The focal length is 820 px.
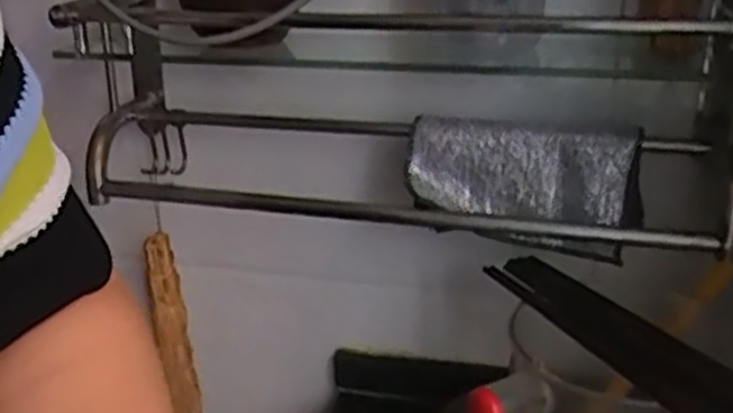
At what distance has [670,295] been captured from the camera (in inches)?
24.18

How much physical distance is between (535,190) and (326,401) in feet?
1.050

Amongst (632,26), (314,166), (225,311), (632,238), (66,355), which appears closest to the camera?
(66,355)

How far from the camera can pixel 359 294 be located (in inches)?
30.37

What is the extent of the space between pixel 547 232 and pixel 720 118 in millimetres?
169

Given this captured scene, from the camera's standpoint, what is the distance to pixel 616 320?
569 millimetres

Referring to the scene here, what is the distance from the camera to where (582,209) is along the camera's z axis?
61.6cm

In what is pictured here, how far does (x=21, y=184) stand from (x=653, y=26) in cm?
39.0

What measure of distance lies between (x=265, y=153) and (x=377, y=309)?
0.618ft

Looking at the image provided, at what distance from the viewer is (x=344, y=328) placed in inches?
31.01

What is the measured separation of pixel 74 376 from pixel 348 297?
1.591 feet

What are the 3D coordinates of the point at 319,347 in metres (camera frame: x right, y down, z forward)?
(-0.046, 0.137, 0.794)

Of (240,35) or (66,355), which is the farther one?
(240,35)

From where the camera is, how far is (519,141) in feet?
2.044

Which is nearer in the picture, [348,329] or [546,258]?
[546,258]

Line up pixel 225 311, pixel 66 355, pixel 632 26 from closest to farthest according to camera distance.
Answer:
pixel 66 355 < pixel 632 26 < pixel 225 311

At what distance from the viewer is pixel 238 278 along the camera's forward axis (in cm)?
75.5

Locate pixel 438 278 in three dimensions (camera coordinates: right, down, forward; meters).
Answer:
(0.066, 0.066, 0.754)

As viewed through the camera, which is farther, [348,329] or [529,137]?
[348,329]

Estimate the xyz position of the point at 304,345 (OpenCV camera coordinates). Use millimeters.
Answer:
(-60, 134, 792)

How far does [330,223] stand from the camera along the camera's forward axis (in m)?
0.719

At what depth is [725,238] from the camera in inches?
22.46

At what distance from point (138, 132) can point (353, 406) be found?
13.04 inches
